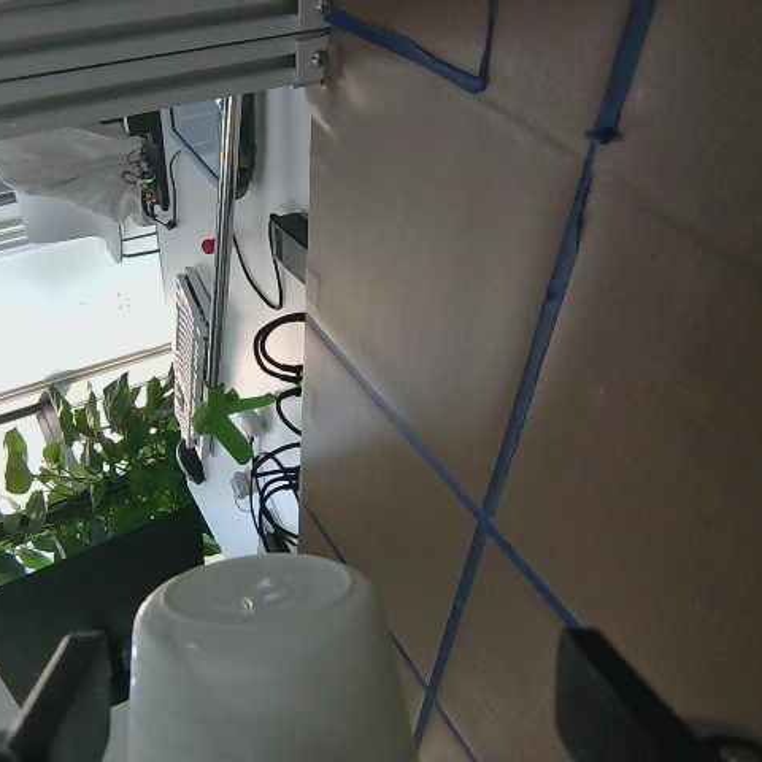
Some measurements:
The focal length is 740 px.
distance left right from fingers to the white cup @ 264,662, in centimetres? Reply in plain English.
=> Measured left/right from the fingertips, the white cup @ 264,662 sits 1.4 centimetres left.
